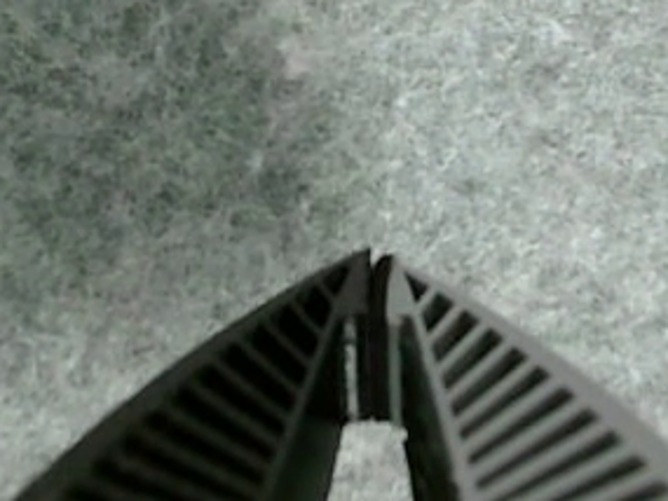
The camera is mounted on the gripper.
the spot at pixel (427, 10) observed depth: 0.157 metres.
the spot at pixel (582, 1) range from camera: 0.156 metres.
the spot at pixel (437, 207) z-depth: 0.157 metres.
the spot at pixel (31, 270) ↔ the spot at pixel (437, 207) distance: 0.059 metres.
